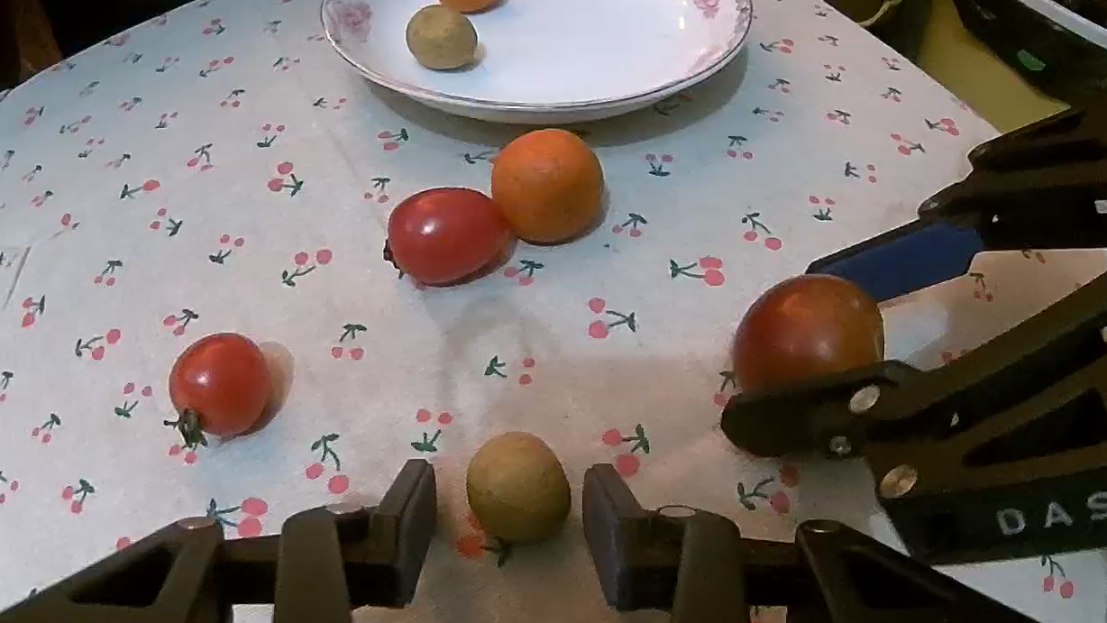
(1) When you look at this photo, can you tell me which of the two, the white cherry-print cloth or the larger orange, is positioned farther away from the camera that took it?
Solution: white cherry-print cloth
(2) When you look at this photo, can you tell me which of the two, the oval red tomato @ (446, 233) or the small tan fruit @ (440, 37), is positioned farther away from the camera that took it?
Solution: small tan fruit
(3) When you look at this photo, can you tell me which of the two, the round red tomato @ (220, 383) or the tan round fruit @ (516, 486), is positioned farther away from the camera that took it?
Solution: round red tomato
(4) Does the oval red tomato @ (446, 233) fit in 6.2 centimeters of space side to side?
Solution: yes
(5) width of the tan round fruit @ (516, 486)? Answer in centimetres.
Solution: 2
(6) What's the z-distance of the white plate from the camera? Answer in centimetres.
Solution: 27
